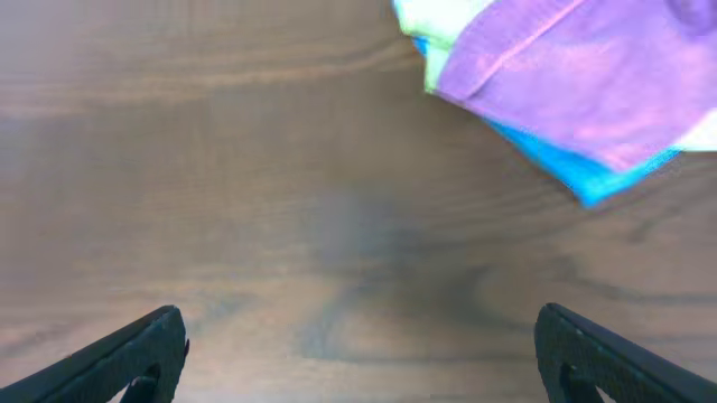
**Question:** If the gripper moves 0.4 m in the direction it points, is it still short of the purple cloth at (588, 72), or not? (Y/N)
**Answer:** N

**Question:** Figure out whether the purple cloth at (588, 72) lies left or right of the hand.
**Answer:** Right

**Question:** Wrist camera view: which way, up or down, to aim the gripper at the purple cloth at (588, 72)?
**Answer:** Up

